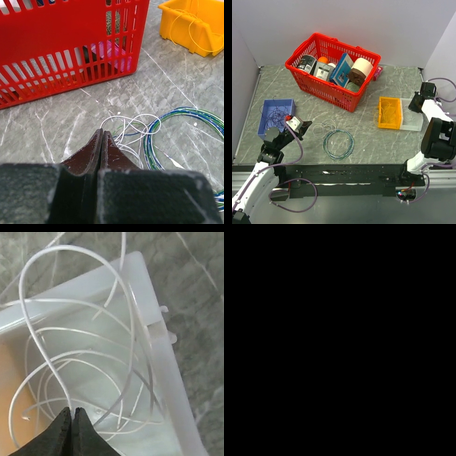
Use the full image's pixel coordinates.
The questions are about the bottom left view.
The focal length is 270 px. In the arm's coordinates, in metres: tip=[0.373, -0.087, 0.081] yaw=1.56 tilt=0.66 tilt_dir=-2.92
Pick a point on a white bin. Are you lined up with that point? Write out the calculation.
White bin: at (167, 383)
Where the gripper would land, going straight down: (91, 385)
Error right in the image ≈ 0.049 m
Error up in the image ≈ 0.022 m
Image right, in the arm's axes = (cos(yaw), sin(yaw)) = (cos(1.56), sin(1.56)) = (0.011, 1.000)
Image up, in the arm's axes = (-sin(yaw), cos(yaw)) = (-1.000, 0.011)
Move = error right · image right + error up · image up = 0.049 · (0.011, 1.000) + 0.022 · (-1.000, 0.011) = (-0.021, 0.049) m
New position = tip + move = (0.373, -0.087) + (-0.021, 0.049) = (0.352, -0.038) m
Length of the move = √((-0.021)² + 0.049²) = 0.053 m
Lined up (within 0.02 m)? 0.053 ≥ 0.02, so no
